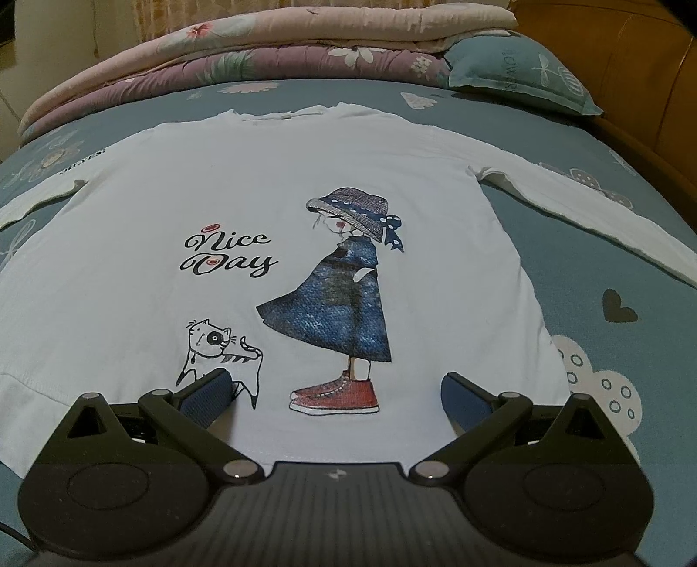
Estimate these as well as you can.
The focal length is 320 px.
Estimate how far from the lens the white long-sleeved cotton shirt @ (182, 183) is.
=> Roughly 28.0 cm
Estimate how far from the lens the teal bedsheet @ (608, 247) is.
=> Roughly 22.8 cm
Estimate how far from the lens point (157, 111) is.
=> Roughly 54.5 cm
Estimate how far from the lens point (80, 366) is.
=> Roughly 14.1 cm
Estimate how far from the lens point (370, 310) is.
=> Roughly 17.5 cm
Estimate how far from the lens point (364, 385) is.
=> Roughly 14.5 cm
